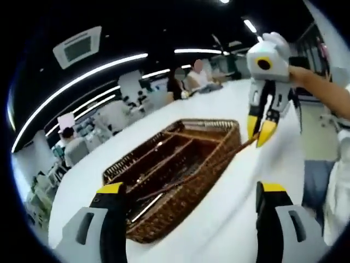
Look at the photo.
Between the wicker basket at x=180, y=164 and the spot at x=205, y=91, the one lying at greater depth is the spot at x=205, y=91.
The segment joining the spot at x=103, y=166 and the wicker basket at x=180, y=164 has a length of 42 cm.
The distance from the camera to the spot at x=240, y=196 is 16 cm.
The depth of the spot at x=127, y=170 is 28 cm.
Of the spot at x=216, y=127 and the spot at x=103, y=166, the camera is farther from the spot at x=103, y=166.
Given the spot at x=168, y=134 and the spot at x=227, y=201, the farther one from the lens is the spot at x=168, y=134.
